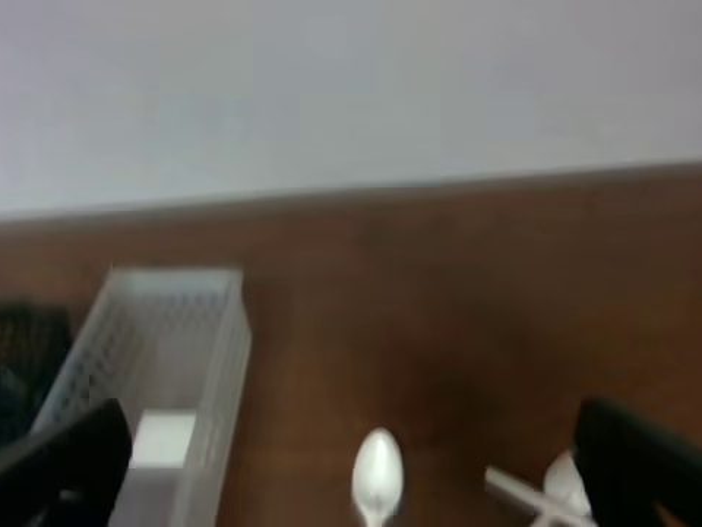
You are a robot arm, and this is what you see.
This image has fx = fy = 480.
the white spoon at (378, 467) approach-axis distance ahead of gripper: 20 centimetres
Wrist-cam up/down from the gripper's centerline toward the white spoon at (378, 467): Down
the white spoon at (378, 467) L/R of the jaws: Right
